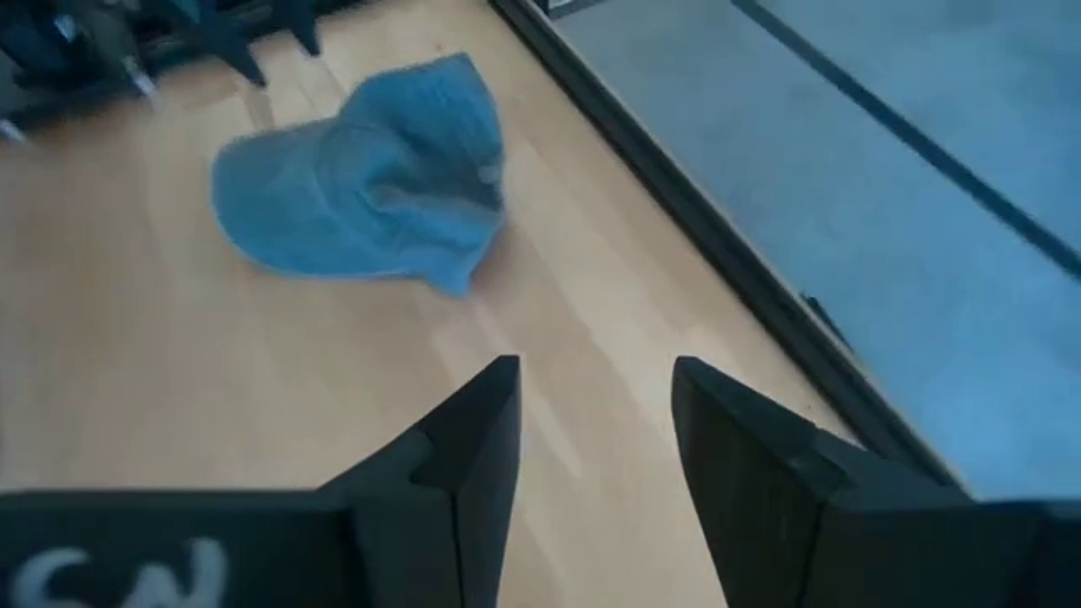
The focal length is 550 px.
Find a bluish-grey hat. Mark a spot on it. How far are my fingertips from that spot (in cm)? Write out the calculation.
Where the fingertips would meet: pixel (593, 395), depth ≈ 10.9 cm
Bluish-grey hat: pixel (358, 195), depth ≈ 35.2 cm
Ahead = object depth - fingertip depth = 35.2 - 10.9 = 24.3 cm
Right of the fingertips ≈ -12.7 cm
Down from the fingertips ≈ -8.7 cm
Distance = sqrt(ahead^2 + right^2 + down^2) = sqrt(24.3^2 + (-12.7)^2 + (-8.7)^2) = 28.8 cm
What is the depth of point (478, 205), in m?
0.358
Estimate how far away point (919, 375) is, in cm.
125.7
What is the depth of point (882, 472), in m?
0.065
